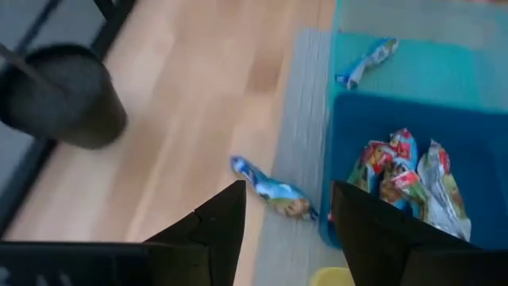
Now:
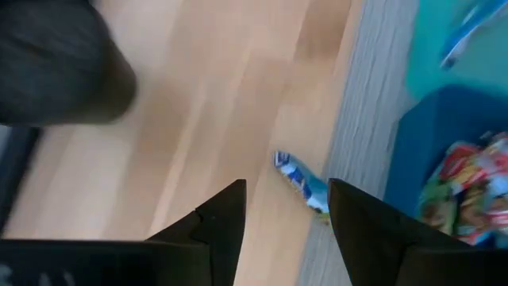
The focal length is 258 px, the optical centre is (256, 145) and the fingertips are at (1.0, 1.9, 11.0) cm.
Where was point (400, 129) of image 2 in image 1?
[326, 134]
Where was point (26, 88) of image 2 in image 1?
[45, 112]
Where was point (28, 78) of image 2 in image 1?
[48, 104]
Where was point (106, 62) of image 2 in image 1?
[105, 92]
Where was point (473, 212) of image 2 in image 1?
[388, 186]
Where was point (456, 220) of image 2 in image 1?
[377, 193]
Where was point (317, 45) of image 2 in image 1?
[260, 83]
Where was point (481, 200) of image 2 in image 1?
[392, 177]
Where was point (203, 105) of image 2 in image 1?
[176, 131]
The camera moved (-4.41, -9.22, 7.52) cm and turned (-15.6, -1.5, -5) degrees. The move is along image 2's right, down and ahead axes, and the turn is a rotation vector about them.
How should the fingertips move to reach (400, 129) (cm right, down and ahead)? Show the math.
Same point in image 1: (326, 134)
Lens distortion: small
Corrected for the turn = (326, 134) rotated by (15.6, 1.5, 5) degrees = (341, 68)
Parallax in y = 68 − 129 = -61 px
Pixels from centre = 68 − 145 = -77 px
Depth = (focal length × move down − pixels from centre × move ahead) / parallax = (258 × (-9.22) − (-77) × 7.52) / (-61) = (-2378.76 − (-579.04)) / (-61) = -1799.72 / (-61) = 29.5 cm
Right of the camera ≈ 16.7 cm
Down from the camera ≈ -1.9 cm
Offset = (right, down, depth) − fingertips = (16.7, -1.9, 29.5) − (1.0, 1.9, 11.0) = (15.7, -3.8, 18.5) cm
Would the fingertips close on that exact spot? no
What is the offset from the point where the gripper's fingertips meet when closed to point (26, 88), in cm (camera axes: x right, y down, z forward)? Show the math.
Same point in image 1: (45, 112)
Lens distortion: small
Corrected for the turn = (45, 112) rotated by (15.6, 1.5, 5) degrees = (46, 18)
Parallax in y = 18 − 88 = -70 px
Pixels from centre = 18 − 145 = -127 px
Depth = (focal length × move down − pixels from centre × move ahead) / parallax = (258 × (-9.22) − (-127) × 7.52) / (-70) = (-2378.76 − (-955.04)) / (-70) = -1423.72 / (-70) = 20.3 cm
Right of the camera ≈ -18.4 cm
Down from the camera ≈ -4.6 cm
Offset = (right, down, depth) − fingertips = (-18.4, -4.6, 20.3) − (1.0, 1.9, 11.0) = (-19.4, -6.5, 9.3) cm
Would the fingertips close on that exact spot? no
